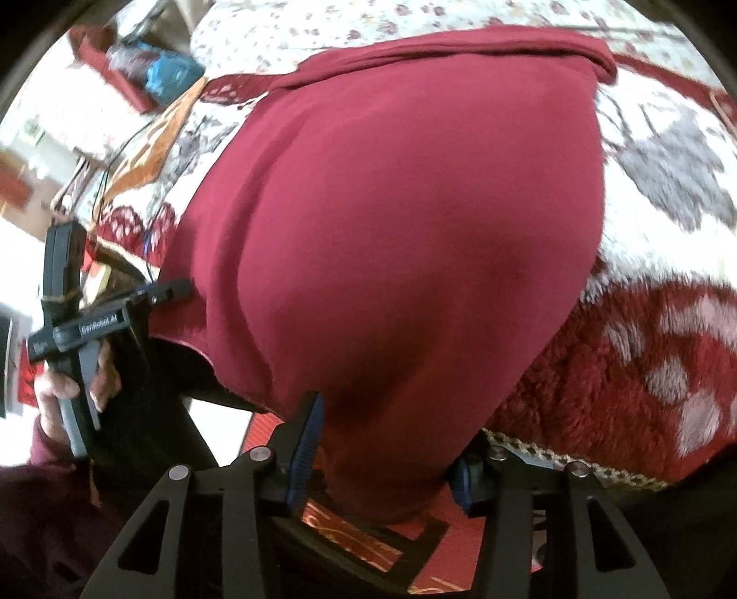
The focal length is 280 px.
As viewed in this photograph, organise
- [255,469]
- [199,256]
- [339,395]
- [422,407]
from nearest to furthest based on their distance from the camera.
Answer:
[255,469], [422,407], [339,395], [199,256]

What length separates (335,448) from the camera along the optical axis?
12.5 centimetres

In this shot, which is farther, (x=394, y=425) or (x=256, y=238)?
(x=256, y=238)

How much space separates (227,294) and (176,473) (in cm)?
13.3

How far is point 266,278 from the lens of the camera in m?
0.15

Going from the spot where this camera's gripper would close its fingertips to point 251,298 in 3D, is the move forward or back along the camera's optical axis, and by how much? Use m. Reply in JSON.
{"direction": "forward", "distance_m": 0.029}

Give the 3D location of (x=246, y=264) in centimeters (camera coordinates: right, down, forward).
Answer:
(-7.9, -3.9, 16.6)

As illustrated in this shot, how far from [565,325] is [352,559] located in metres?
0.30

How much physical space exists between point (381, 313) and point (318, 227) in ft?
0.18

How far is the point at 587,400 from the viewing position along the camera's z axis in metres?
0.08

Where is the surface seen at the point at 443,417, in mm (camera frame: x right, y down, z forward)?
(25, 31, 91)

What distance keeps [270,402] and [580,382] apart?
167 millimetres

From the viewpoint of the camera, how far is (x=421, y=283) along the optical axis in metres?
0.10

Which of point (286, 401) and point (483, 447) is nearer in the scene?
point (483, 447)

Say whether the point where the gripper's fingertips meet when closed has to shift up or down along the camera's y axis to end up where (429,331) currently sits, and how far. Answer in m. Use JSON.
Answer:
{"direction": "up", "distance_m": 0.035}

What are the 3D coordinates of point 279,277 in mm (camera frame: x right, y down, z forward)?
(-47, -26, 141)

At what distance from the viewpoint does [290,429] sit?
9.1 cm

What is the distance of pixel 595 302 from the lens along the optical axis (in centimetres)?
8.1

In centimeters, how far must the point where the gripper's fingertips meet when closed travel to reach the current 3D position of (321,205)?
10.0

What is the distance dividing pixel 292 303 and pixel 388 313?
5.3cm

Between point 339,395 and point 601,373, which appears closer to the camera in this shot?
point 601,373

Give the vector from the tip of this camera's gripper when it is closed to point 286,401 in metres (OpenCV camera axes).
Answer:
(-0.048, 0.005, 0.020)

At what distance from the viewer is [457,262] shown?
95 millimetres

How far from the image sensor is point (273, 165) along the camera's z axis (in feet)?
0.58

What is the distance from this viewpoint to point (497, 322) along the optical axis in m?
0.09

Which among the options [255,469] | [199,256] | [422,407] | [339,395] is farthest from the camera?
[199,256]

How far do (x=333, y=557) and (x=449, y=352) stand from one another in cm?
27.3
